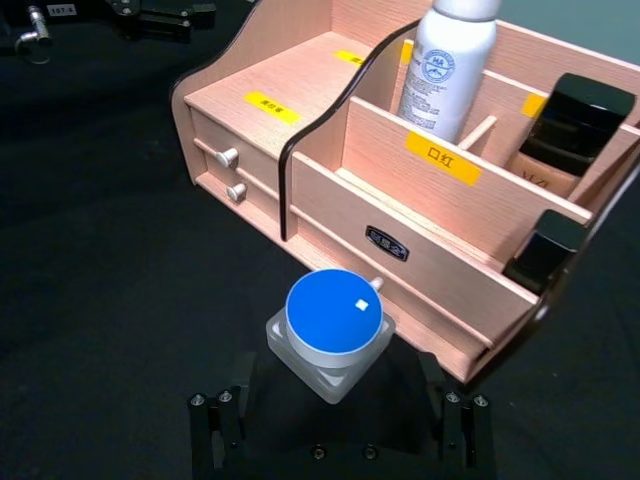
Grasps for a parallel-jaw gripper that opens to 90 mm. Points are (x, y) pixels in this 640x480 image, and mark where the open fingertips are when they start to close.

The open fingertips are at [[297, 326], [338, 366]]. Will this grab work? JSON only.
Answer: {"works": false, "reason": "too_narrow"}

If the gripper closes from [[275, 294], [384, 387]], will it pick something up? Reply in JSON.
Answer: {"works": true}

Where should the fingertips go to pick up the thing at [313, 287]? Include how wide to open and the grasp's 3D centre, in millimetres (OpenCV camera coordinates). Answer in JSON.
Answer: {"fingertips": [[283, 297], [383, 376]], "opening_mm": 78, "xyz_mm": [8, 58, 240]}

